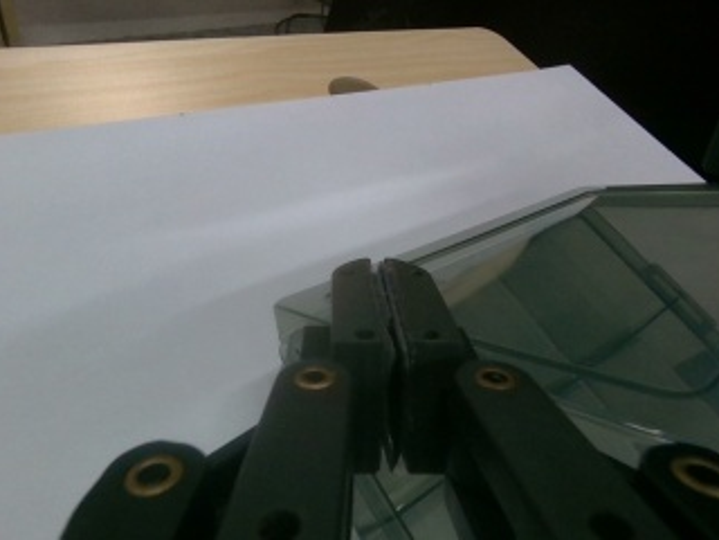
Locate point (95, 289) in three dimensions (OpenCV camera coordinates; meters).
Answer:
(-0.106, 0.008, 0.189)

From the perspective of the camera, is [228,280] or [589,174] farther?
[589,174]

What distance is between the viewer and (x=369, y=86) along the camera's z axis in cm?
38.9

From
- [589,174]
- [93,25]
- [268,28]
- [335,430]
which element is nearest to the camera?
[335,430]

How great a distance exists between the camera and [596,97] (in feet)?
1.527

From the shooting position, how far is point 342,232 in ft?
0.831

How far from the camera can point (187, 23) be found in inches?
61.41

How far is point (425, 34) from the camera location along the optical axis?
480 mm

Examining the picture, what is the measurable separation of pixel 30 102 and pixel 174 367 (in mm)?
194

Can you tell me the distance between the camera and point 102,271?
19.5 cm

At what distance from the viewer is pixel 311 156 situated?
0.922 feet

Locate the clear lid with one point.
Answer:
(641,293)

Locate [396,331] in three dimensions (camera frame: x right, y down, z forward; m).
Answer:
(0.006, 0.011, 0.085)

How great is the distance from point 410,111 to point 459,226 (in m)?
0.106

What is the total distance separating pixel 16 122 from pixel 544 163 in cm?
34.0

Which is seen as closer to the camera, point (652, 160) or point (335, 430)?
point (335, 430)

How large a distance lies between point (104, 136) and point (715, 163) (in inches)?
11.04

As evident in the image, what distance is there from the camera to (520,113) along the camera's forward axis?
39.8 centimetres
